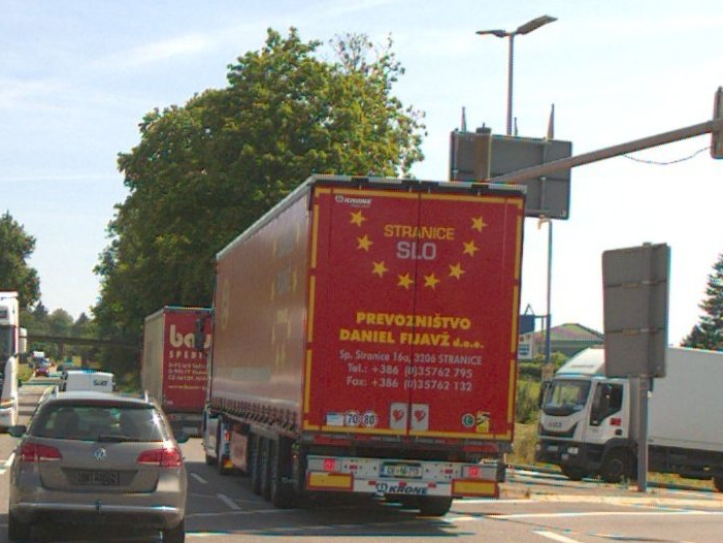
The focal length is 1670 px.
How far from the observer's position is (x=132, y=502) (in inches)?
592

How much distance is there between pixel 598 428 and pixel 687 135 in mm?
18669

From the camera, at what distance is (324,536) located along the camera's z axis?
1836cm

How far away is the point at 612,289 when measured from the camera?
38990 mm

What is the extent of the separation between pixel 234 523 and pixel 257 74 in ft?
202

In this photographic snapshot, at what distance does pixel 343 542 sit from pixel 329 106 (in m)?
62.4

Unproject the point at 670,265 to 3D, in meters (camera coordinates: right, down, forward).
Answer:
(6.61, -0.09, 37.30)

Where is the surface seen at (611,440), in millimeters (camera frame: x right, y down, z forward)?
(6528, 4262, 44945)

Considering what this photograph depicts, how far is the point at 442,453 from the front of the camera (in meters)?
21.1

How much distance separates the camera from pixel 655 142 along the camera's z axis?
2753 centimetres

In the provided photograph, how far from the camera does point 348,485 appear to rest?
19.5m

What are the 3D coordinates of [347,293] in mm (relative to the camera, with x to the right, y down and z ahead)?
(-173, 248, 19476)

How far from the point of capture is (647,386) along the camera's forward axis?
3731 cm

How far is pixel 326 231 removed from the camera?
1962 cm

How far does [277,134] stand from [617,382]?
115 ft

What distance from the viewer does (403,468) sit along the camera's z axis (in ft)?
65.4

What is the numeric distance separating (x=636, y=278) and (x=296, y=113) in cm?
4123

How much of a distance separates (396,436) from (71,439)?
7460 millimetres
